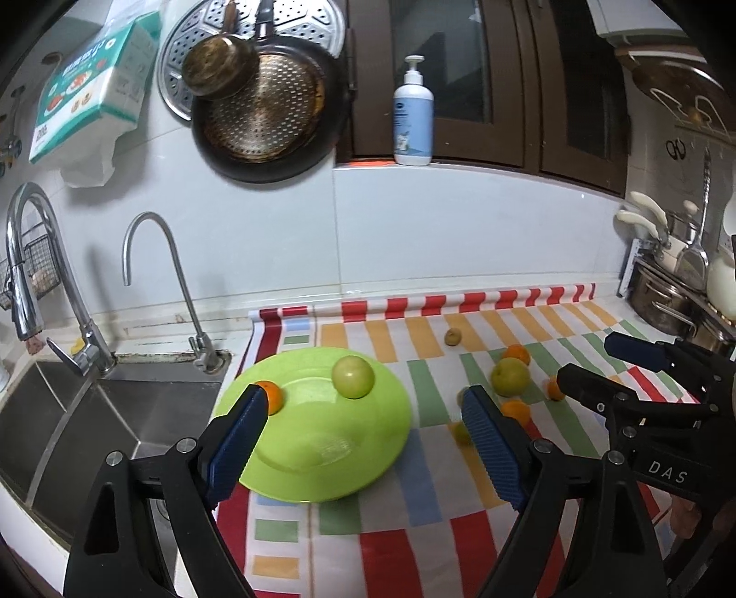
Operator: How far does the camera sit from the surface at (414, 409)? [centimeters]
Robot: 31.0
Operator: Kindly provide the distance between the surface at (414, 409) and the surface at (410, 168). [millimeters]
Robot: 331
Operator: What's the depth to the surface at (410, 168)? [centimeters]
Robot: 37.7
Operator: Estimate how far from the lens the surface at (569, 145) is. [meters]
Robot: 0.412
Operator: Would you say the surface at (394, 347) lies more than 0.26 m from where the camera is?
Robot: Yes
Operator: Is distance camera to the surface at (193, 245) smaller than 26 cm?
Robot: No
